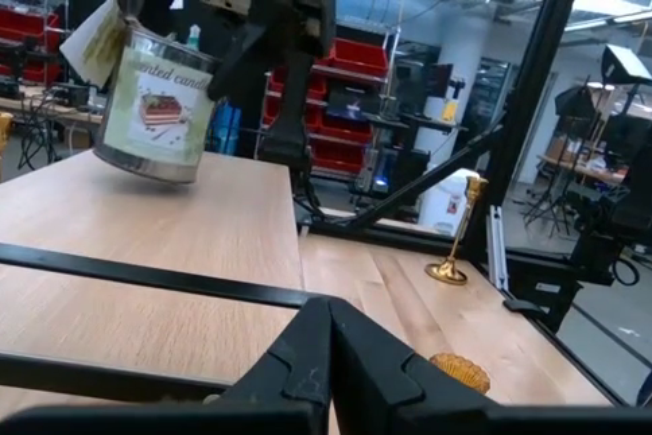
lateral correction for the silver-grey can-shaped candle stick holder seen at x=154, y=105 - Left.
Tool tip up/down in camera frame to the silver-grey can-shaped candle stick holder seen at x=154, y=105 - Up.
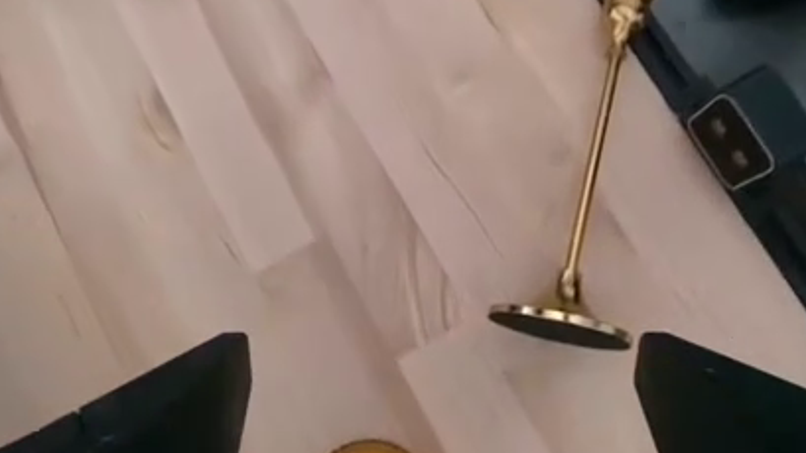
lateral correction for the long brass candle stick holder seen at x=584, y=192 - Right.
